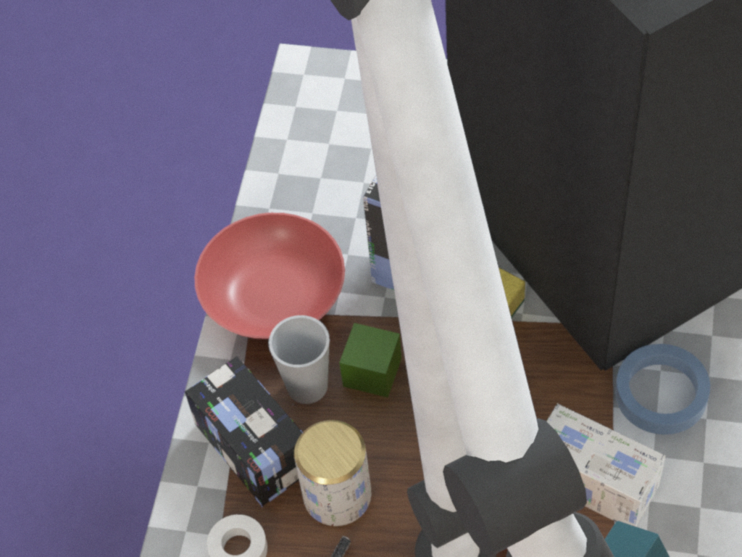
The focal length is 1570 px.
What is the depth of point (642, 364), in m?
1.768
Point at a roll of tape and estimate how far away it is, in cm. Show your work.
Location: (669, 359)
Edge pixels: (617, 378), (707, 400)
Apparent size = √((707 - 617)² + (400 - 378)²) = 93 px
True size ≈ 10.1 cm
Depth = focal length × true size / apparent size = 1570 × 10.1 / 93 = 170.5 cm
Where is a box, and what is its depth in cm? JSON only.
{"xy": [610, 466], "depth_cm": 163.0}
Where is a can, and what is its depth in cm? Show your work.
Location: (333, 472)
Edge pixels: (299, 479), (368, 466)
Apparent size = √((368 - 299)² + (479 - 466)²) = 70 px
True size ≈ 7.2 cm
Depth = focal length × true size / apparent size = 1570 × 7.2 / 70 = 161.5 cm
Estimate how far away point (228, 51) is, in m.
3.036
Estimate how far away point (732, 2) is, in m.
1.346
